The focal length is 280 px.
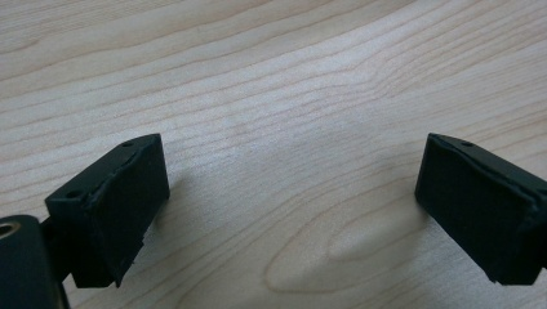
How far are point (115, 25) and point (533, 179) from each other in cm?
16.3

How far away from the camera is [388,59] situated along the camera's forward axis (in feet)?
0.407

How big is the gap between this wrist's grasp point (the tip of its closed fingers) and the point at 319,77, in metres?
0.037

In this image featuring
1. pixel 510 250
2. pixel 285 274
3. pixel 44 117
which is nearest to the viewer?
pixel 510 250

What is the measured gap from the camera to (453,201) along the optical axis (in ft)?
0.255

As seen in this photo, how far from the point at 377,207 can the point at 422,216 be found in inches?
0.62

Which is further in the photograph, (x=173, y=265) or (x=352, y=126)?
(x=352, y=126)

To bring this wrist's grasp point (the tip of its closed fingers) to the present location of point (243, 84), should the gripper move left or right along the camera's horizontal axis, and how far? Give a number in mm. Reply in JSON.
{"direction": "left", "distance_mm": 23}

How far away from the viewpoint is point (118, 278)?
6.2 centimetres

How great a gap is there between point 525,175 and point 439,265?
4.1cm

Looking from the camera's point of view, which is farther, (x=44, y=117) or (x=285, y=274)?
(x=44, y=117)

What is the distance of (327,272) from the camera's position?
90 mm

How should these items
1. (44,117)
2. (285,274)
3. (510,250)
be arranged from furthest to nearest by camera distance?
1. (44,117)
2. (285,274)
3. (510,250)

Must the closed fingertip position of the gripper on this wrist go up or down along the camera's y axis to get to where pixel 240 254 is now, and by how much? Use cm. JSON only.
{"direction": "down", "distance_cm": 3.1}

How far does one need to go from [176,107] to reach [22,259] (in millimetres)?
76

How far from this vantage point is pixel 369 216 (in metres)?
0.097

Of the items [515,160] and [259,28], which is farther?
[259,28]

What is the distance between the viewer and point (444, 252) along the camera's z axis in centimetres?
9.2

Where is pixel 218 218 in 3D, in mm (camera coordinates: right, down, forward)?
(-19, 22, 96)

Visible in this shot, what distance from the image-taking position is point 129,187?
0.220 feet

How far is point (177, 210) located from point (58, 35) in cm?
10.3

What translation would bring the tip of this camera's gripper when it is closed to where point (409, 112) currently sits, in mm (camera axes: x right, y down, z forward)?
(45, -19, 2)

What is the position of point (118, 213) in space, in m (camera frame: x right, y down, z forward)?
(-0.035, 0.013, 0.062)

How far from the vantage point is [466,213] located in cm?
7.4

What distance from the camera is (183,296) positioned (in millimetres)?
87

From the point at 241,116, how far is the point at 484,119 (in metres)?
0.098

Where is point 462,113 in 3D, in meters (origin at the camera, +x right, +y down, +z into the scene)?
(0.077, -0.017, 0.114)
